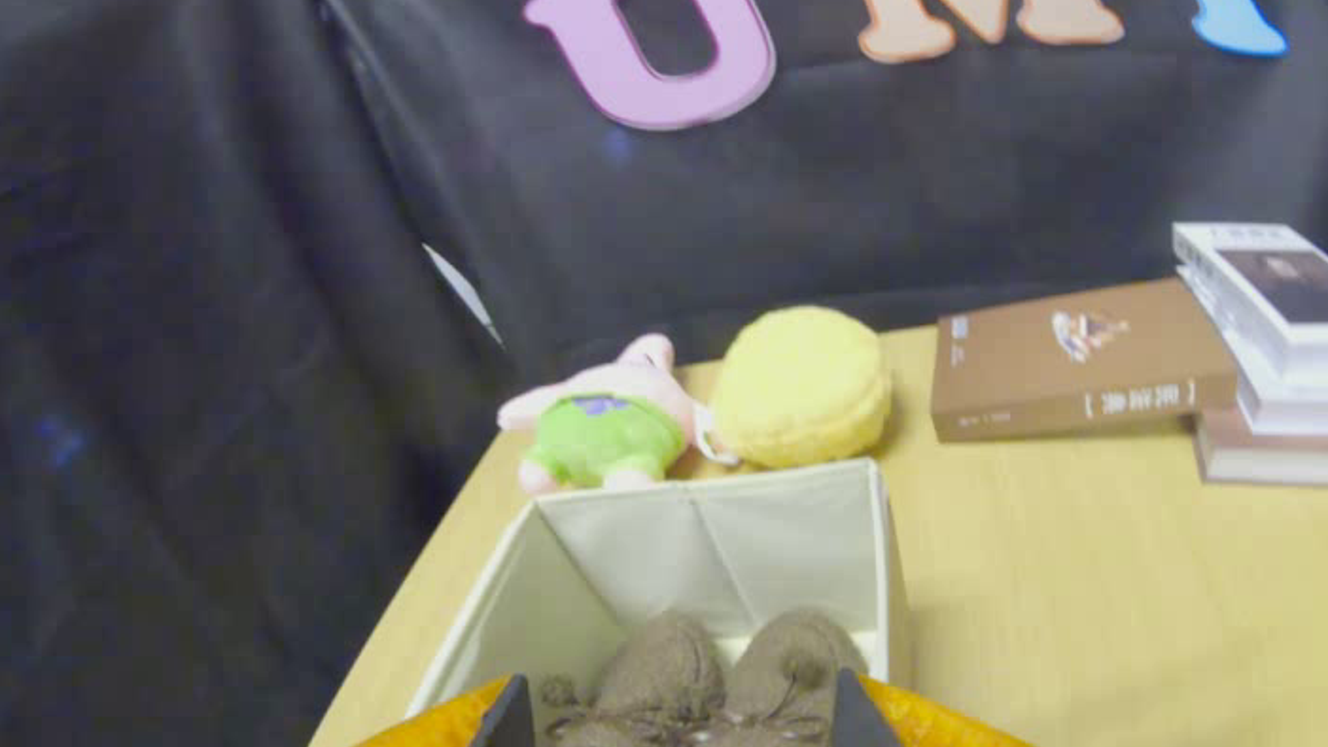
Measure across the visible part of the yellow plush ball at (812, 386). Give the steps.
True span ≈ 14.5 cm
Endpoints: (717, 386), (890, 386)
Span in pixels = 890 − 717 = 173 px
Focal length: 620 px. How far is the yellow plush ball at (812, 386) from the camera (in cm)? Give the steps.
Distance = focal length × true span ÷ span in pixels = 620 × 14.5 ÷ 173 = 52.0 cm
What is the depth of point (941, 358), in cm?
55.6
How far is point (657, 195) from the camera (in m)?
0.793
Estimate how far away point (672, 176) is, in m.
0.767
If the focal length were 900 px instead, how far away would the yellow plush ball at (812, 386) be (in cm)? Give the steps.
Distance = focal length × true span ÷ span in pixels = 900 × 14.5 ÷ 173 = 75.4 cm
